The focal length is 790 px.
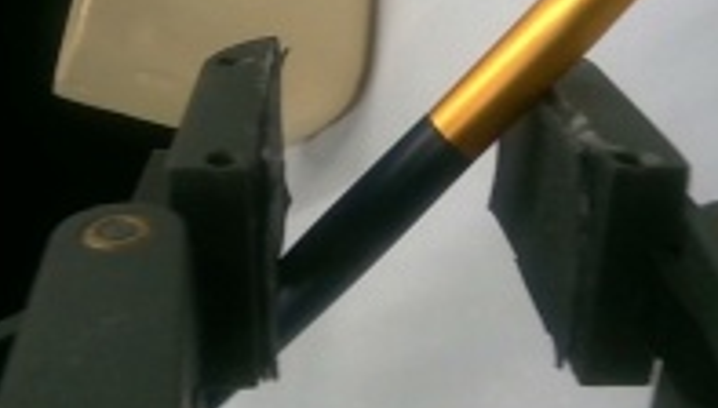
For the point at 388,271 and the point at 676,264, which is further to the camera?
the point at 388,271

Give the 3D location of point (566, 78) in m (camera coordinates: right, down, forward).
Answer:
(0.025, -0.015, 0.095)

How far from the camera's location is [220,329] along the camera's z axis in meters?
0.09

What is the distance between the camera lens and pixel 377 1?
325 mm

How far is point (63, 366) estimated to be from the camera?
59 millimetres

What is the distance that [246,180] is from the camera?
0.263 feet

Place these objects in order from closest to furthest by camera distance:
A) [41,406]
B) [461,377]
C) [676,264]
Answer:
[41,406], [676,264], [461,377]

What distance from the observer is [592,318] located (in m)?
0.09

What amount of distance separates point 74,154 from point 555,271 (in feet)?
3.45

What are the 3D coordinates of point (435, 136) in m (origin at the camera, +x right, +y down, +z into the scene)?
(0.009, -0.008, 0.096)

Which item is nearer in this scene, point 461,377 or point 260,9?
point 461,377

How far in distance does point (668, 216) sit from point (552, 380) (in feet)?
0.37

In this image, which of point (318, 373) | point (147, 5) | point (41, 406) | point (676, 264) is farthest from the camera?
point (318, 373)

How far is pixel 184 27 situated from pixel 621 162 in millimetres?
220

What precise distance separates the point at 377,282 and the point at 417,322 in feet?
0.11

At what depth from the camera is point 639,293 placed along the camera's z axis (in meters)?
0.08

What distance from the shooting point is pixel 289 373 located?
329 millimetres

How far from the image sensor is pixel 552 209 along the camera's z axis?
92 mm

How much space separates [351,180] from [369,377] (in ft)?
0.26

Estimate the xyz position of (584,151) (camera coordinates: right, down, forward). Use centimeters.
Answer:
(2.3, -0.6, 8.2)

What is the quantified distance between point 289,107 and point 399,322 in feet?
0.33

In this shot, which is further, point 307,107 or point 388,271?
point 307,107

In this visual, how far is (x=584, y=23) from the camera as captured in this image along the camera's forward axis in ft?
0.30
